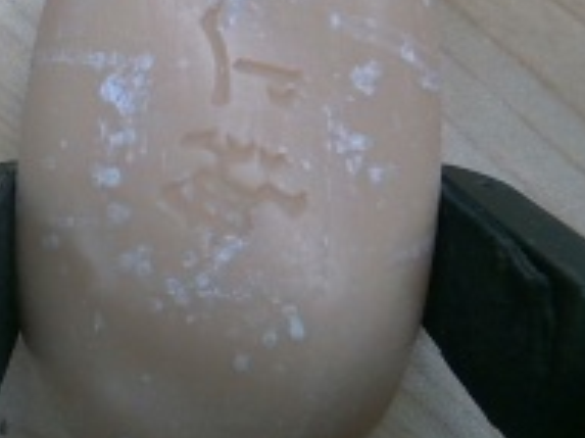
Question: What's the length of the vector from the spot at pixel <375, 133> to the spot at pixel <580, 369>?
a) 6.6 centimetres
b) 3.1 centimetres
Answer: b

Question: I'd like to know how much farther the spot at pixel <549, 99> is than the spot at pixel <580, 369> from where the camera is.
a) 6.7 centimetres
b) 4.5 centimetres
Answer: b

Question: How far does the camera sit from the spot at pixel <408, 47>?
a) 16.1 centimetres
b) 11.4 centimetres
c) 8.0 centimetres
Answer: c

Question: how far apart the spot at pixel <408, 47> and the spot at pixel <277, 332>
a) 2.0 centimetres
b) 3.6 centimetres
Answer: b

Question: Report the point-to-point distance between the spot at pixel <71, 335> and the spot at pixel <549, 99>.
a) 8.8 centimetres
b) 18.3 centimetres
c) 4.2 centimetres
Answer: a

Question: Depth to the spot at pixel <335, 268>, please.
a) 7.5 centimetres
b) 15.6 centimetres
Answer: a

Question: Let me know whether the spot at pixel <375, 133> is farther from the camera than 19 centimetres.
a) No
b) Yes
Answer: a

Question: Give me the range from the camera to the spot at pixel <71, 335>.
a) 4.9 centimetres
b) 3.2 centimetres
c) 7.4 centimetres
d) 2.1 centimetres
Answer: c

